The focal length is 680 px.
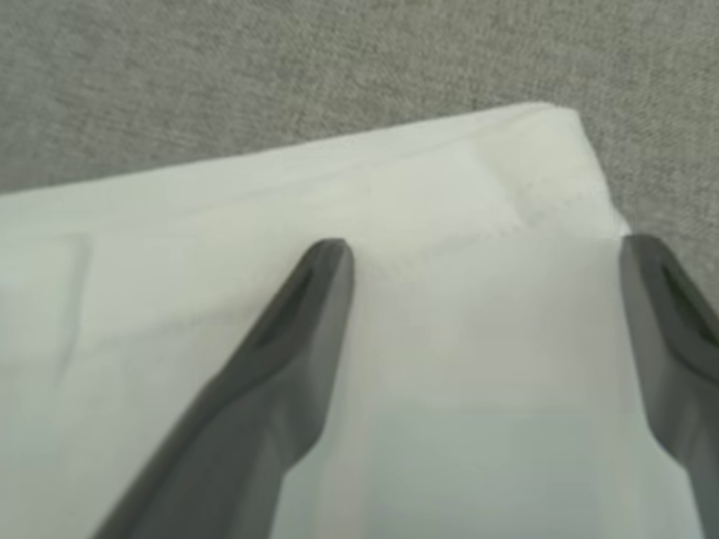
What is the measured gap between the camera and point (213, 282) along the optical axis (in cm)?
10.9

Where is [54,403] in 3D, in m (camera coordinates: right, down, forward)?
(-0.042, 0.019, 0.104)

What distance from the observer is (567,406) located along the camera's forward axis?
0.107 metres

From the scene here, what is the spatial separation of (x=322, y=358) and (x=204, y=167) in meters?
0.040

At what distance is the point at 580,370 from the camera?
0.108 meters

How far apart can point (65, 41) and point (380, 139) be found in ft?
0.177

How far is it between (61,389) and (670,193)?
10.3cm

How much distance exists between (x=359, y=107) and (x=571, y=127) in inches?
1.49

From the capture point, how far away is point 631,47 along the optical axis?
0.123 m

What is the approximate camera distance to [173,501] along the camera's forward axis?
7.0cm

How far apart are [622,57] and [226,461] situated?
3.95 inches

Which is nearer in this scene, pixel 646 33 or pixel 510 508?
pixel 510 508

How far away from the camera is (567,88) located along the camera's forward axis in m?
0.120

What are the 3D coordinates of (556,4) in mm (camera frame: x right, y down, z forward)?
(38, -52, 125)

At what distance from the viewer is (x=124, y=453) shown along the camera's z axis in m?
0.103

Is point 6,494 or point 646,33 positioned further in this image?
point 646,33

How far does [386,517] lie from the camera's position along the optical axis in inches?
3.96

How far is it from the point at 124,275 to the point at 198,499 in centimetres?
4.7

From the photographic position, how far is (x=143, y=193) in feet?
0.361

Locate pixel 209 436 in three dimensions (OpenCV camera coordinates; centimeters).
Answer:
(-1.5, 1.7, 7.6)
